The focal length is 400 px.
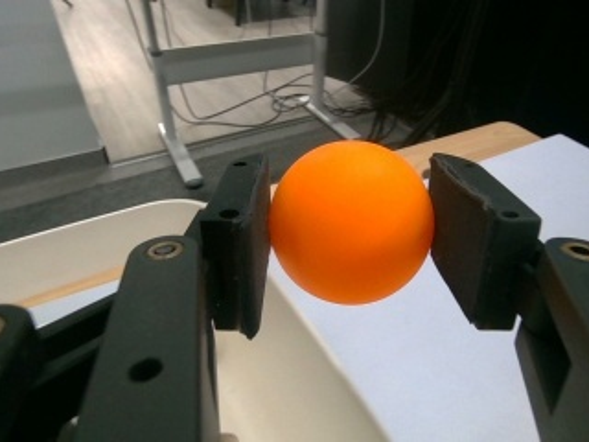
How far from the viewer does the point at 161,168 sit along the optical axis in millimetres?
1746

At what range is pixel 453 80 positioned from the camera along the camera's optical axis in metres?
1.543

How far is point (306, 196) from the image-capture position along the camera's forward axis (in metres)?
0.105

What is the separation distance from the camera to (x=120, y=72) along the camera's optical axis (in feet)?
8.446

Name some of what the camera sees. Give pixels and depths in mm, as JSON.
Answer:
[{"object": "held orange ball", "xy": [350, 221], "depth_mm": 100}]

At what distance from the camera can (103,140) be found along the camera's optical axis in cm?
191.9

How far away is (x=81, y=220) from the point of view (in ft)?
4.864

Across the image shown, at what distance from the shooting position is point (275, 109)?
87.92 inches

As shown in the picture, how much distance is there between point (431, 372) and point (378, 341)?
0.048m

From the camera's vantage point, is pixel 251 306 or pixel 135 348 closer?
pixel 135 348

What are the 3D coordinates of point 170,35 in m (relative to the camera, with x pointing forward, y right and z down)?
(3.218, -0.973, -1.460)

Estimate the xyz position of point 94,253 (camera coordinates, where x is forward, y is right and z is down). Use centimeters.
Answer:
(22.8, -10.9, 1.8)

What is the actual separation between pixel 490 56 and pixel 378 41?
578mm

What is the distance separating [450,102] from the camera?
158.7 cm

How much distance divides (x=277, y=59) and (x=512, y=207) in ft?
6.496

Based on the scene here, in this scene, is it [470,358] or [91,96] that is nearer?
[470,358]

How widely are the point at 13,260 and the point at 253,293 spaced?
0.176 meters
